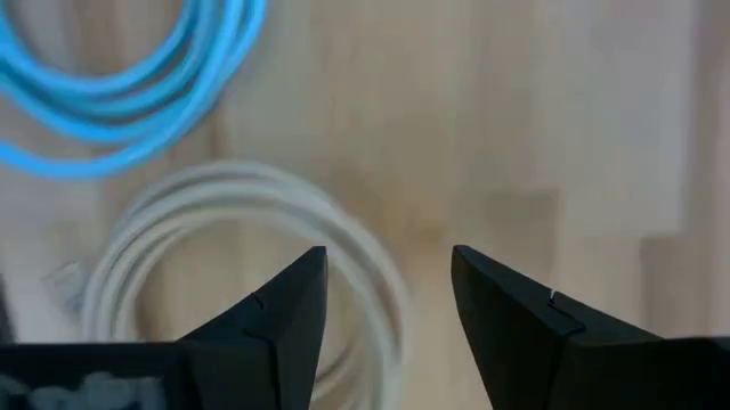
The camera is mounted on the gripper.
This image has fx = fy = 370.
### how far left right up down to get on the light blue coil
Left 13.3 centimeters, up 4.0 centimeters

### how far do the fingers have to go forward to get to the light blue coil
Approx. 6.7 centimeters

